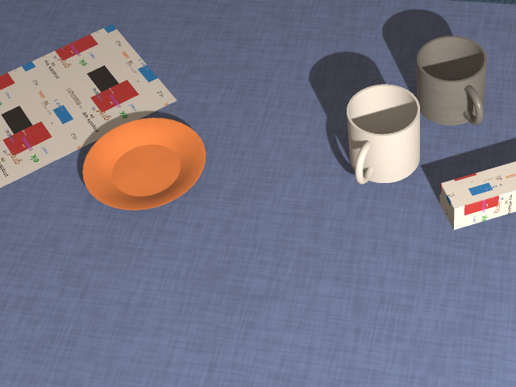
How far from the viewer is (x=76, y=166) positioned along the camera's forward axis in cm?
142.0

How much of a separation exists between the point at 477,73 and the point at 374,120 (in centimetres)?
14.4

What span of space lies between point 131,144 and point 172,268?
0.218 metres

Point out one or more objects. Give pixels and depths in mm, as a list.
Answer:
- plate (143,164): 1403 mm

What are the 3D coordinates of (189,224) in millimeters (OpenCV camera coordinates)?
(-86, 39, 1331)

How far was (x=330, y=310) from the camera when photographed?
1.222m

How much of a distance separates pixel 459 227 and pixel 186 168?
36.1 cm

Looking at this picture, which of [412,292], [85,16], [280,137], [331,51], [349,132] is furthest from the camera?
[85,16]

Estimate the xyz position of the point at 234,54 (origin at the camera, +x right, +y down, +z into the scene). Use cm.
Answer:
(-3.4, -20.2, 153.2)

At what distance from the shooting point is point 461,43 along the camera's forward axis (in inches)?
54.79

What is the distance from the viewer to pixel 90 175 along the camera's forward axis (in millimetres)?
1384

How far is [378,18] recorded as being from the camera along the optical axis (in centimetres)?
154.7

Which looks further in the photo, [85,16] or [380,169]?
[85,16]

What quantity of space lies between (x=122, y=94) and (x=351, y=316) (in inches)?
19.81

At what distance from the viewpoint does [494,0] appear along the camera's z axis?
2664 millimetres

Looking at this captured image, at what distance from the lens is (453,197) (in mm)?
1258

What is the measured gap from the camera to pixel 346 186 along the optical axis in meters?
1.342

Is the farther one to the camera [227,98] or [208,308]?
[227,98]
